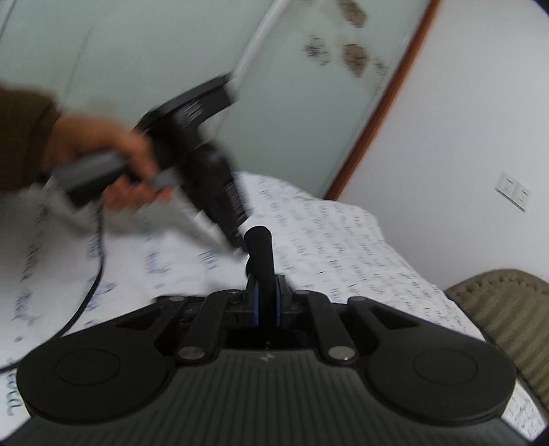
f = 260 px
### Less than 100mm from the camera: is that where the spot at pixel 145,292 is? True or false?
false

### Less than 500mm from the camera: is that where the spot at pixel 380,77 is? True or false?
false

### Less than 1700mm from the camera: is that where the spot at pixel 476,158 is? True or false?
true

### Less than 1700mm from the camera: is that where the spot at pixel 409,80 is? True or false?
true

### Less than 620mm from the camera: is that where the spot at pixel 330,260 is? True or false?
true

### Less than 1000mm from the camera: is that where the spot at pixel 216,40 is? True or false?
true

